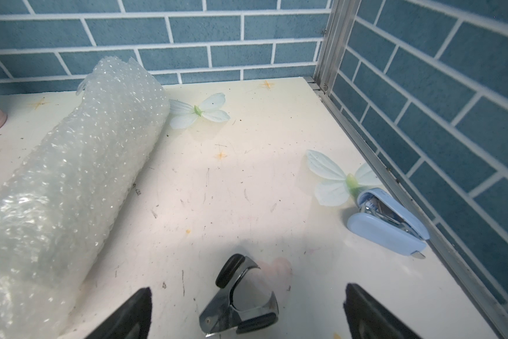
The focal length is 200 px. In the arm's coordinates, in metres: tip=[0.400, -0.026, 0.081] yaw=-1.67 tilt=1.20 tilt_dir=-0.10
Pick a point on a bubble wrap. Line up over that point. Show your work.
Bubble wrap: pixel (33, 245)
Going straight down, the gripper lands at: (242, 317)
Gap right in the picture ≈ -0.128 m
Gap up in the picture ≈ 0.025 m
Picture right, in the arm's axes = (cos(yaw), sin(yaw)) = (cos(-1.67), sin(-1.67)) = (-0.099, -0.995)
Picture up, in the arm's axes = (-sin(yaw), cos(yaw)) = (0.995, -0.099)
Move = gap right * picture right + gap up * picture up = -0.128 * (-0.099, -0.995) + 0.025 * (0.995, -0.099) = (0.038, 0.125) m
New position = tip + move = (0.400, -0.026) + (0.038, 0.125) = (0.438, 0.099) m
Distance to move = sqrt(0.038^2 + 0.125^2) = 0.131 m
Already lined up (within 0.02 m)? 0.131 >= 0.02, so no
